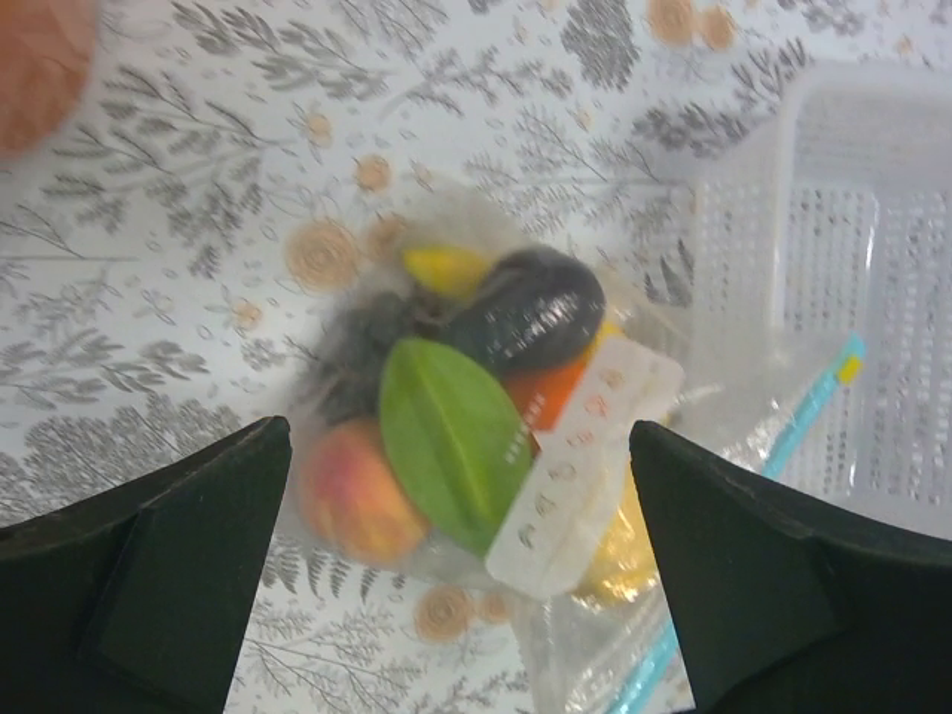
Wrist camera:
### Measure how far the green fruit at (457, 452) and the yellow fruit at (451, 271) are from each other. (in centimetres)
It's about 10.9cm.

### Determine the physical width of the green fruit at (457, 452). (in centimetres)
I'd say 7.2cm.

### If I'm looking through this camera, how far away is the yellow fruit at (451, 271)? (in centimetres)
About 31.8cm.

